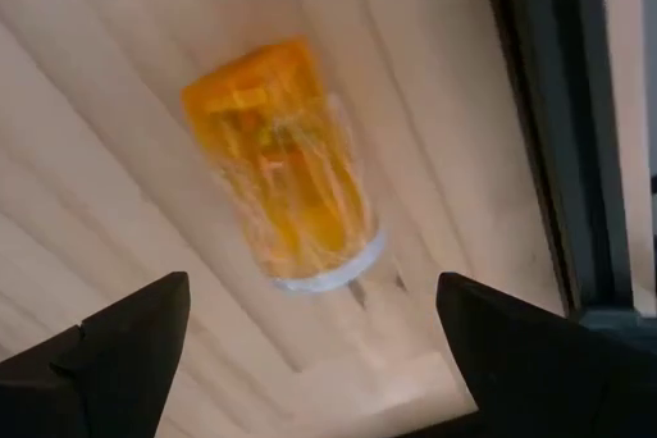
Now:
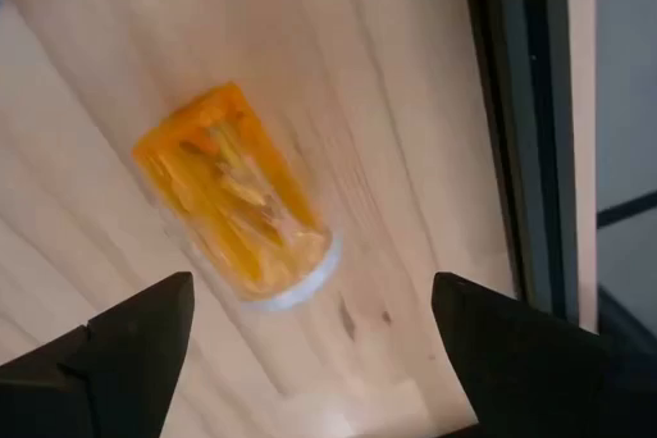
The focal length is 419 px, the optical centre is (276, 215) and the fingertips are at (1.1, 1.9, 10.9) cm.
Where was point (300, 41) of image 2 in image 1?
out of view
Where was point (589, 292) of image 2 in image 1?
[643, 249]
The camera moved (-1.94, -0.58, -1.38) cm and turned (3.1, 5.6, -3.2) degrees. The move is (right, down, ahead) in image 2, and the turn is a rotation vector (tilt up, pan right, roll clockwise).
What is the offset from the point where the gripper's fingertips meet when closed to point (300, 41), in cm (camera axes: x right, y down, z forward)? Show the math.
In image 1: out of view, so can't triangulate
Depth by eye ≈ 13.9 cm
Right of the camera = (x - centre x) · depth / focal length = (300 - 276) · 13.9 / 419 = 0.8 cm
Down from the camera = (y - centre y) · depth / focal length = (41 - 215) · 13.9 / 419 = -5.8 cm
From the fingertips = (right, down, depth) - fingertips = (0.8, -5.8, 13.9) - (1.1, 1.9, 10.9) = (-0.3, -7.7, 3.0) cm
Would closing now pinch that exact spot? no
